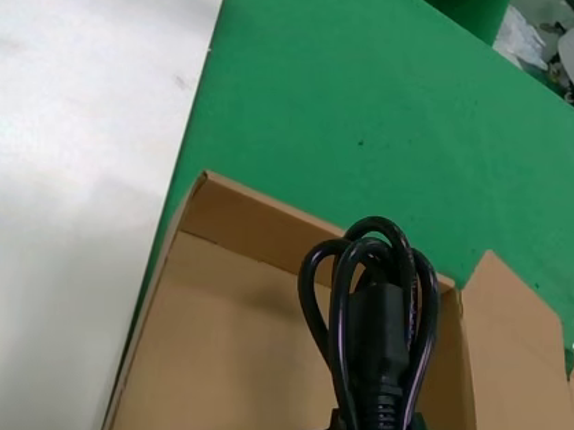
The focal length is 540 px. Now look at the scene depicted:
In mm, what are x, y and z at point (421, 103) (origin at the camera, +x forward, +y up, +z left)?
(540, 114, -137)

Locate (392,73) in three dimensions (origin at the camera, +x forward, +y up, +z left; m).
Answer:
(0.540, 0.144, -0.107)

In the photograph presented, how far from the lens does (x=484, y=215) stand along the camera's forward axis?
49.6 centimetres

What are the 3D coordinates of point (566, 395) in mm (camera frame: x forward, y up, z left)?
(400, -144, -222)

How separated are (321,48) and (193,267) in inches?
10.75

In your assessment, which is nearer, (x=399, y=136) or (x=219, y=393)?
(x=219, y=393)

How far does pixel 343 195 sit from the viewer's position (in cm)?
41.0

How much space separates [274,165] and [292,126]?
4.7 cm

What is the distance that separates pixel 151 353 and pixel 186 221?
0.077m

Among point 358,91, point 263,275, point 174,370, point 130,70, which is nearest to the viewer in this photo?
point 174,370

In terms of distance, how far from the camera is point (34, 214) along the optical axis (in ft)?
0.935

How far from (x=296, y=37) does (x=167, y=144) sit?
7.70 inches

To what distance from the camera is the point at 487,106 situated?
0.616 metres

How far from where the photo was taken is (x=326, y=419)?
301mm

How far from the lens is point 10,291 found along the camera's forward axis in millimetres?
260

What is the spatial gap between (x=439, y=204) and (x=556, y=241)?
17.3 centimetres

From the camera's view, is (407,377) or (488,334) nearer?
(407,377)

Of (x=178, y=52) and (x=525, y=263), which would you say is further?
(x=525, y=263)

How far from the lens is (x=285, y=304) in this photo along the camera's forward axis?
0.329 metres

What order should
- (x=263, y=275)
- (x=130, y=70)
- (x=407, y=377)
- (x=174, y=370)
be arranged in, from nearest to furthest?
1. (x=407, y=377)
2. (x=174, y=370)
3. (x=263, y=275)
4. (x=130, y=70)

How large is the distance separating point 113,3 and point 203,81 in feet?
0.266

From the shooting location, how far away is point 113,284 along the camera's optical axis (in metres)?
0.284

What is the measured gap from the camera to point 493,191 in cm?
52.8
